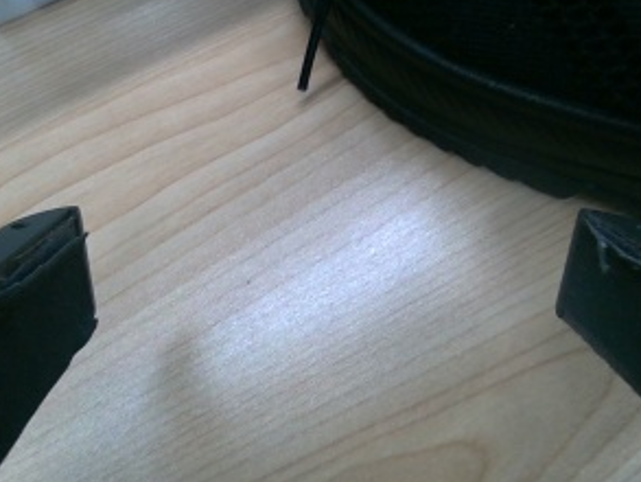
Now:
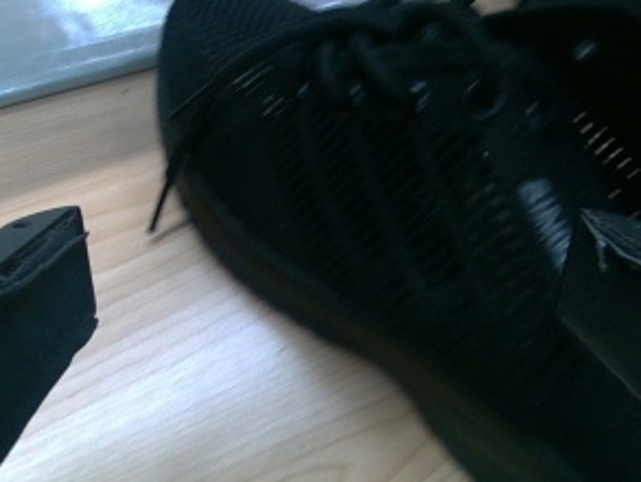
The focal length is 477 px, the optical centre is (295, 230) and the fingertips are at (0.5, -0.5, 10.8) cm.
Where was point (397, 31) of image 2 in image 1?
out of view
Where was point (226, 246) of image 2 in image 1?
[408, 89]
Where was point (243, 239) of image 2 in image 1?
[436, 70]
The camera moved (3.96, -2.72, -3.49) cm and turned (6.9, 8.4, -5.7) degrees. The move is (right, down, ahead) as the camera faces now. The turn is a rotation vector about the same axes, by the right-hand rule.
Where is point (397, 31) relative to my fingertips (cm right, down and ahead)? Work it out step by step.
Match in image 1: out of view, so can't triangulate
Depth ≈ 15.5 cm
Right of the camera = (x - centre x) × depth / focal length = (397 - 295) × 15.5 / 477 = 3.3 cm
Down from the camera = (y - centre y) × depth / focal length = (31 - 230) × 15.5 / 477 = -6.5 cm
Offset = (right, down, depth) - fingertips = (3.3, -6.5, 15.5) - (0.5, -0.5, 10.8) = (2.8, -6.0, 4.7) cm
Between the fingers? no
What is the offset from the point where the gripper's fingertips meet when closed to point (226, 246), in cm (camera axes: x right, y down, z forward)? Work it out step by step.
Match in image 1: (408, 89)
Lens distortion: small
Corrected for the turn = (408, 89) rotated by (-6.9, -8.4, 5.7) degrees = (344, 160)
Disparity in x = 344 - 226 = 118 px
Pixels from centre = 344 - 295 = 49 px
Depth = (focal length × move right - pixels from centre × move ahead) / disparity = (477 × 3.96 - 49 × (-3.49)) / 118 = (1888.92 - (-171.01)) / 118 = 2059.93 / 118 = 17.5 cm
Right of the camera = (x - centre x) × depth / focal length = (226 - 295) × 17.5 / 477 = -2.5 cm
Down from the camera = (y - centre y) × depth / focal length = (246 - 230) × 17.5 / 477 = 0.6 cm
Offset = (right, down, depth) - fingertips = (-2.5, 0.6, 17.5) - (0.5, -0.5, 10.8) = (-3.0, 1.1, 6.7) cm
Between the fingers? no
